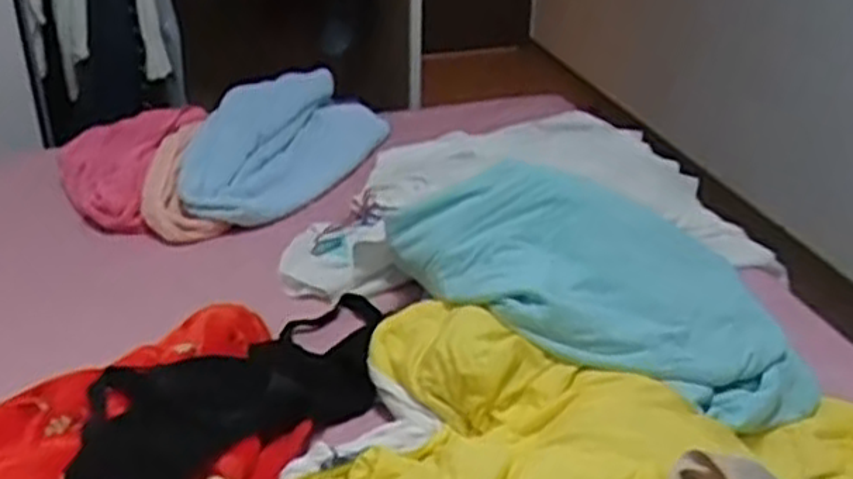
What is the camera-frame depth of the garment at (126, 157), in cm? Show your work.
Edge pixels: (74, 208), (205, 112)
True size parallel to the image plane ≈ 28.4 cm
Size in the image = √((205 − 74)² + (208 − 112)²) = 162 px
Focal length ≈ 900 px
Depth = focal length × true size / size in the image = 900 × 28.4 / 162 = 157.8 cm
